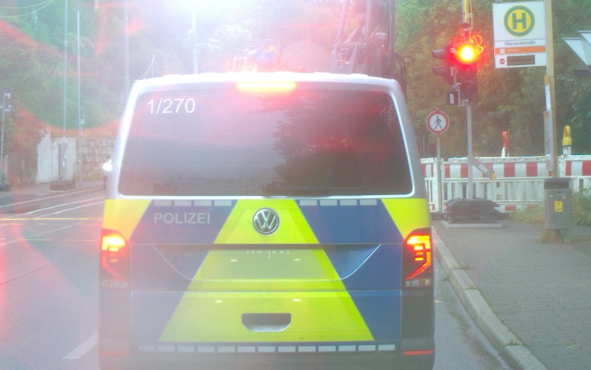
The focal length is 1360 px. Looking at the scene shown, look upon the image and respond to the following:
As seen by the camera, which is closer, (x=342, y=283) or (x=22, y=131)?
(x=342, y=283)

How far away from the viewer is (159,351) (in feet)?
23.0

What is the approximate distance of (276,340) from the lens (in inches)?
274

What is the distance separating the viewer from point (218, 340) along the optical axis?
698 centimetres

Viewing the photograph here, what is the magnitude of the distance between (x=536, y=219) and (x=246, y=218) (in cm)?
1691

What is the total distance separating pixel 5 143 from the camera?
139 ft

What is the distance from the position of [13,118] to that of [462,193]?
20.5 metres

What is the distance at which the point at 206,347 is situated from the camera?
276 inches

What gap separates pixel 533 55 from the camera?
1913 cm

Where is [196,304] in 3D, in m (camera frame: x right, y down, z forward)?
(-0.51, 0.61, 6.98)

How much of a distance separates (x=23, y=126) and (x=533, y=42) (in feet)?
86.9

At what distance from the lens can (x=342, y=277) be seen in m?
7.01

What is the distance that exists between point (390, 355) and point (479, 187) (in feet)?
51.8

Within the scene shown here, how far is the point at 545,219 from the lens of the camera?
22935 mm

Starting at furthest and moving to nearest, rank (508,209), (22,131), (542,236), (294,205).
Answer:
(22,131) → (508,209) → (542,236) → (294,205)

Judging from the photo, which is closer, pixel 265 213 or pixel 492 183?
pixel 265 213

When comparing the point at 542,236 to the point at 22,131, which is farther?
the point at 22,131

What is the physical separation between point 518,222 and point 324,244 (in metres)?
16.8

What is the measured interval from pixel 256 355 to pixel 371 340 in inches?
23.5

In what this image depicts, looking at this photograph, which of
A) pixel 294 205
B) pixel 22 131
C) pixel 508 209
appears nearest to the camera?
pixel 294 205

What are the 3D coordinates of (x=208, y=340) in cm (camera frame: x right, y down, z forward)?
(-45, 79, 698)

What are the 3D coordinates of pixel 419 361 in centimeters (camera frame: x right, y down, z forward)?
(64, 90, 702)

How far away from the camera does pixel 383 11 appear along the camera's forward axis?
190 ft
